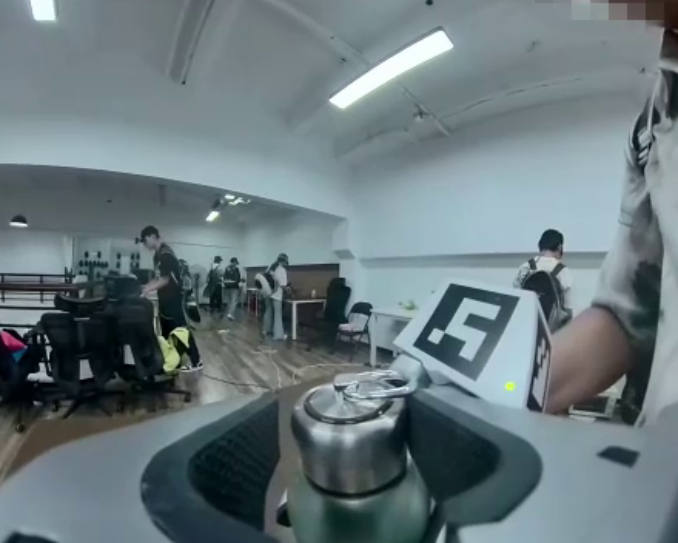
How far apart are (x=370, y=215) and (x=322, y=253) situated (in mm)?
1763

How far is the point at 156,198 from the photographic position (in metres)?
4.636

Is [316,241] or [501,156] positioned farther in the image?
[316,241]

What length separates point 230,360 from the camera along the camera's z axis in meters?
3.171

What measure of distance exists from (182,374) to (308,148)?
146.62 inches

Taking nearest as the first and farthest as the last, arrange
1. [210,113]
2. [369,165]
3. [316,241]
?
[210,113], [369,165], [316,241]

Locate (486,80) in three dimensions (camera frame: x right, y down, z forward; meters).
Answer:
(1.633, -2.161, 1.912)

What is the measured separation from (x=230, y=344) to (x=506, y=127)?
5.364m

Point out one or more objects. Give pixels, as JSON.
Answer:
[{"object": "lid", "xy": [350, 440]}]

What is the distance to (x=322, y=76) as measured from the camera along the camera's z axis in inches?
93.42

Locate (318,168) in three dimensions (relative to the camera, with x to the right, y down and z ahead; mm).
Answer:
(-347, -1682, 3636)

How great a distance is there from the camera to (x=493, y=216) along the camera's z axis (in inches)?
96.60

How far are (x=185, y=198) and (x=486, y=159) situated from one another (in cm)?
622.2

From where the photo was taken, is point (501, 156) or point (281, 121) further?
point (281, 121)

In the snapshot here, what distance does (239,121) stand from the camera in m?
2.770

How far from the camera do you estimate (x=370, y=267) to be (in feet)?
13.098

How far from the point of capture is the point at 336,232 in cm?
425.4

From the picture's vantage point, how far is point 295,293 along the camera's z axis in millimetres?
5363
